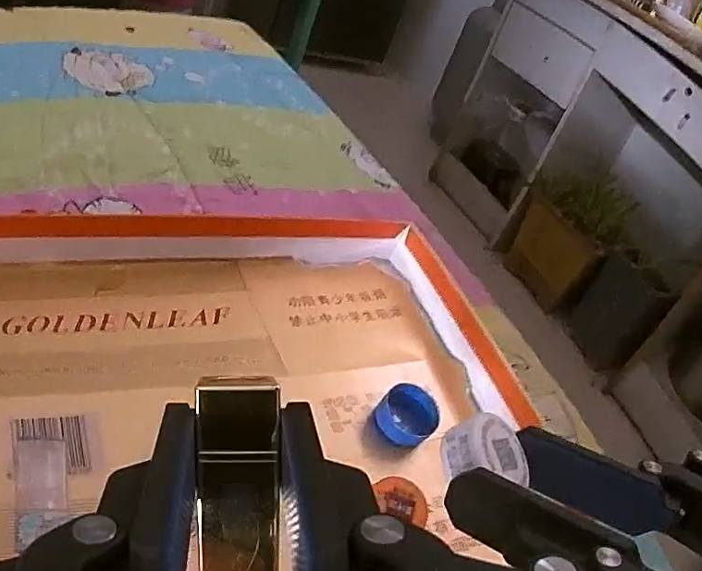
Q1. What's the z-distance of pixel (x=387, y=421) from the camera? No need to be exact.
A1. Depth: 10 inches.

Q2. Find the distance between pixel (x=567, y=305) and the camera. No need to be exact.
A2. Pixel (x=567, y=305) sits about 55 inches away.

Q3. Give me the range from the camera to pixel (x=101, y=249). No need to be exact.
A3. Its depth is about 11 inches.

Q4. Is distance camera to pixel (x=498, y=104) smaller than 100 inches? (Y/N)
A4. Y

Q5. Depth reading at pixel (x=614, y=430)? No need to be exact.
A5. About 47 inches from the camera.

